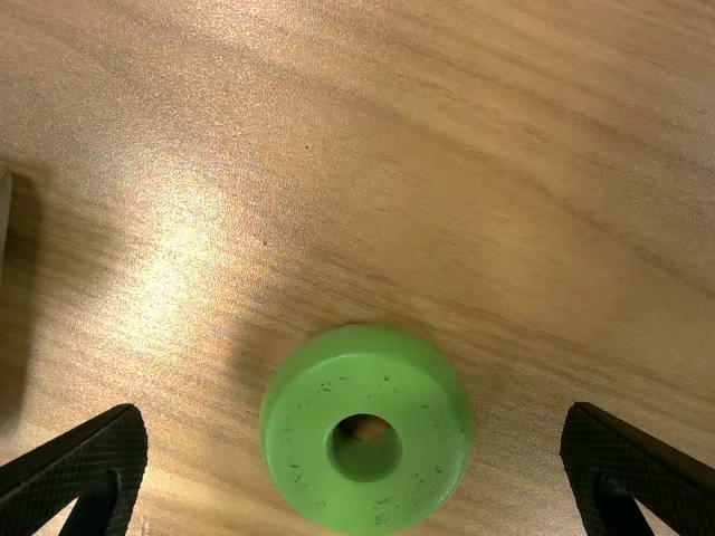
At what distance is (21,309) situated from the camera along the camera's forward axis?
4.77 inches

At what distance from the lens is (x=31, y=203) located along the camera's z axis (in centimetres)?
11.6

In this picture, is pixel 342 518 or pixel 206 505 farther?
pixel 206 505

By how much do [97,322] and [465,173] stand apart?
10.8 cm

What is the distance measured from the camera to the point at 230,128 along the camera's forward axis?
111mm

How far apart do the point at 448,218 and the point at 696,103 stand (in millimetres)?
65

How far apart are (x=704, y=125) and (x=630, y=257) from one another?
0.117 ft

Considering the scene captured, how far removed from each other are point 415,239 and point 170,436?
0.090 metres

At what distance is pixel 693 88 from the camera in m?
0.104

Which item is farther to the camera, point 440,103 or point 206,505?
point 206,505

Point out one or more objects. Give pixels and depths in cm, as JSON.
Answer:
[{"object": "table", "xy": [504, 222], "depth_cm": 11.1}]

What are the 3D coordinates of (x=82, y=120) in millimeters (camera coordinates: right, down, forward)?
(-70, -39, 112)

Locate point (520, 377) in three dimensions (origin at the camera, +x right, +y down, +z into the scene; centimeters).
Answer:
(4.6, 2.9, 11.8)

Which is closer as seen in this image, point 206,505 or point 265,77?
point 265,77

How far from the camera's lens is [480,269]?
0.114 meters

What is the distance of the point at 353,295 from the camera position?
116 millimetres

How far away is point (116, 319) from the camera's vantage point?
0.395 ft

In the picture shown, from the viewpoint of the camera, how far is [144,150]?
11.3 centimetres
